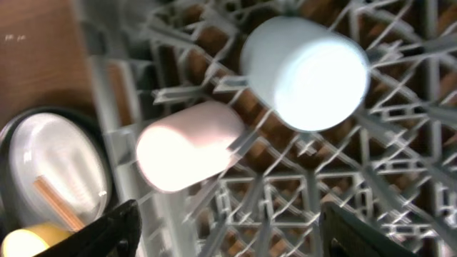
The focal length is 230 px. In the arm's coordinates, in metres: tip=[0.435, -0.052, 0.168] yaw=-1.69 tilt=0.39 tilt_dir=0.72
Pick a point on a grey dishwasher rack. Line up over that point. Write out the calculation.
Grey dishwasher rack: pixel (300, 193)
Going straight down, the gripper lands at: (271, 135)
Error right in the image ≈ 0.034 m
Error up in the image ≈ -0.061 m
Image right, in the arm's axes = (cos(yaw), sin(yaw)) = (cos(-1.69), sin(-1.69)) = (-0.119, -0.993)
Image up, in the arm's axes = (-sin(yaw), cos(yaw)) = (0.993, -0.119)
Move = error right × image right + error up × image up = 0.034 × (-0.119, -0.993) + (-0.061) × (0.993, -0.119) = (-0.065, -0.027) m
Target = tip + move = (0.435, -0.052) + (-0.065, -0.027) = (0.370, -0.079) m
Length of the move = √((-0.065)² + (-0.027)²) = 0.070 m
Lined up to begin with (within 0.02 m)? 0.070 ≥ 0.02, so no
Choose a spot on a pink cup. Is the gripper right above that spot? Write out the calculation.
Pink cup: pixel (187, 145)
Going straight down, the gripper lands at: (271, 135)
Error right in the image ≈ -0.050 m
Error up in the image ≈ 0.008 m, ignoring height (the point only appears below the landing spot because of the viewpoint)
Image right, in the arm's axes = (cos(yaw), sin(yaw)) = (cos(-1.69), sin(-1.69)) = (-0.119, -0.993)
Image up, in the arm's axes = (-sin(yaw), cos(yaw)) = (0.993, -0.119)
Move = error right × image right + error up × image up = -0.050 × (-0.119, -0.993) + 0.008 × (0.993, -0.119) = (0.014, 0.049) m
Target = tip + move = (0.435, -0.052) + (0.014, 0.049) = (0.449, -0.003) m
Length of the move = √(0.014² + 0.049²) = 0.051 m
Lined up (within 0.02 m)? 0.051 ≥ 0.02, so no
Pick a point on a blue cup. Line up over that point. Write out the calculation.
Blue cup: pixel (307, 70)
Going straight down, the gripper lands at: (271, 135)
Error right in the image ≈ 0.030 m
Error up in the image ≈ 0.060 m
Image right, in the arm's axes = (cos(yaw), sin(yaw)) = (cos(-1.69), sin(-1.69)) = (-0.119, -0.993)
Image up, in the arm's axes = (-sin(yaw), cos(yaw)) = (0.993, -0.119)
Move = error right × image right + error up × image up = 0.030 × (-0.119, -0.993) + 0.060 × (0.993, -0.119) = (0.056, -0.037) m
Target = tip + move = (0.435, -0.052) + (0.056, -0.037) = (0.491, -0.089) m
Length of the move = √(0.056² + (-0.037)²) = 0.067 m
Lined up to begin with (within 0.02 m)? 0.067 ≥ 0.02, so no
